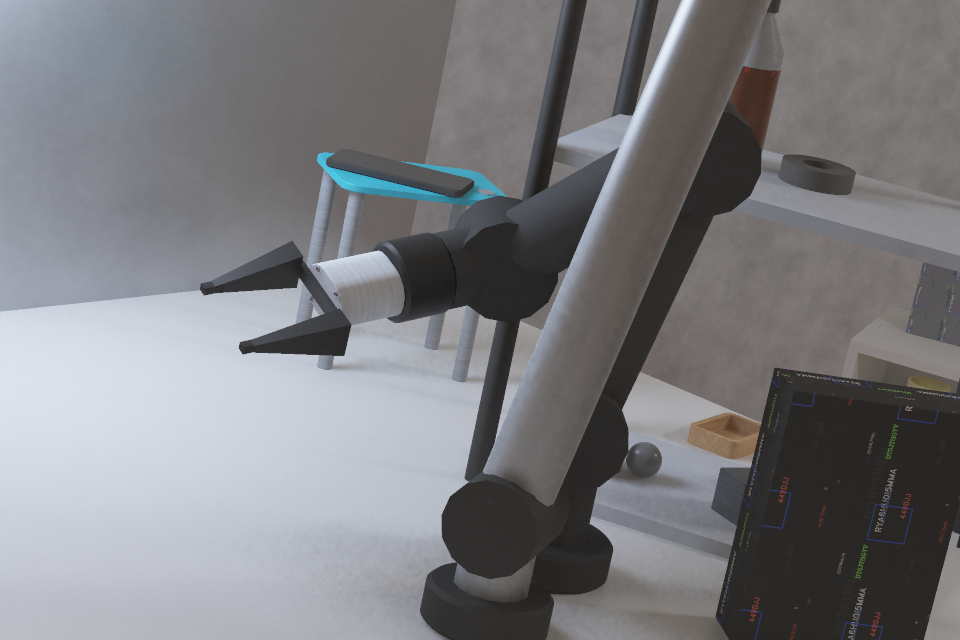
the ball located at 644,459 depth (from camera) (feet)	8
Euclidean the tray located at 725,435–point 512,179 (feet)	7
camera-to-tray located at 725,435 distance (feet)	9
